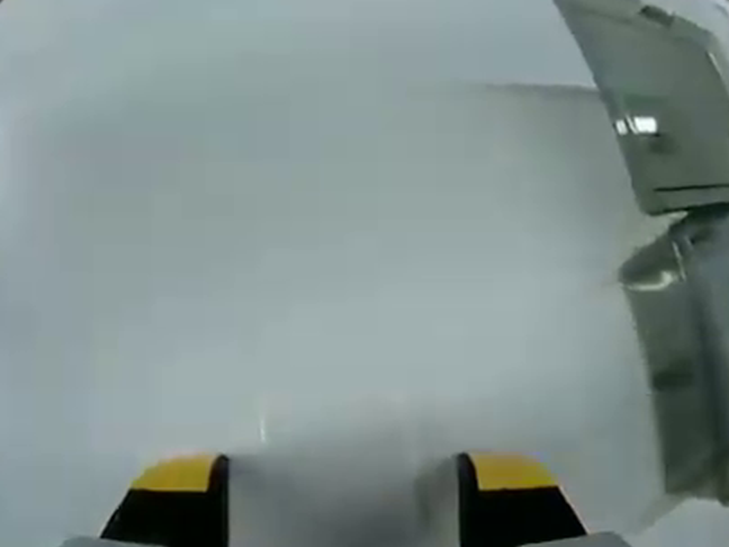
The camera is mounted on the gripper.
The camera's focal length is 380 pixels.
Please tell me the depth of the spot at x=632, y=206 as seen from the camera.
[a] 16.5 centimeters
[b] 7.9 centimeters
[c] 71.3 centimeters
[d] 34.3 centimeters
[a] 16.5 centimeters
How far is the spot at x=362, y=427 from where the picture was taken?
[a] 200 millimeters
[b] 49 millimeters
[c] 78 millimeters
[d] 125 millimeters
[d] 125 millimeters
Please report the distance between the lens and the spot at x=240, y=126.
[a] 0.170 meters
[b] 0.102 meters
[a] 0.170 meters
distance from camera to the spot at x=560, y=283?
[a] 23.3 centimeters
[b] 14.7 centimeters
[b] 14.7 centimeters
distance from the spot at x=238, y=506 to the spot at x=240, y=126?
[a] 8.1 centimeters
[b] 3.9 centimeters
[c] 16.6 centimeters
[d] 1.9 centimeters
[c] 16.6 centimeters
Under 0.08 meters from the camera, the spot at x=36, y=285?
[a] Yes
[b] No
[b] No
